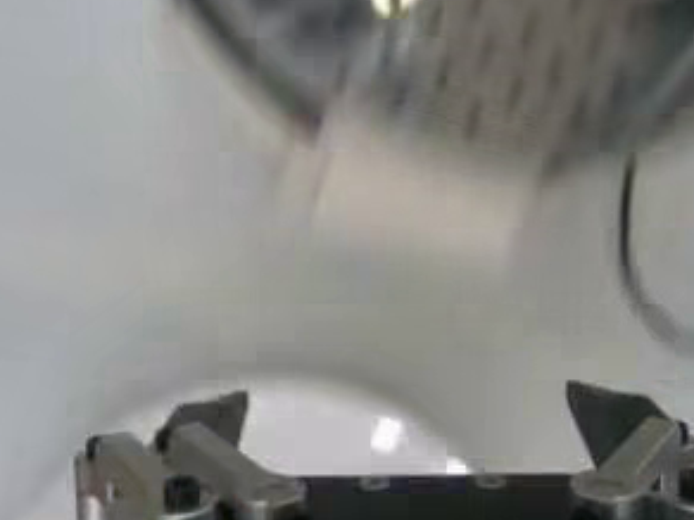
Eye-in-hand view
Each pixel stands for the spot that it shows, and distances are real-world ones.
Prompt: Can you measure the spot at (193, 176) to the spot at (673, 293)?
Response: 334 mm

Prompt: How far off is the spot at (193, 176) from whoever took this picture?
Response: 465 mm

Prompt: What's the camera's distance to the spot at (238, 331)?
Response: 471 mm

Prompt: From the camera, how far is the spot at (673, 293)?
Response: 538 mm

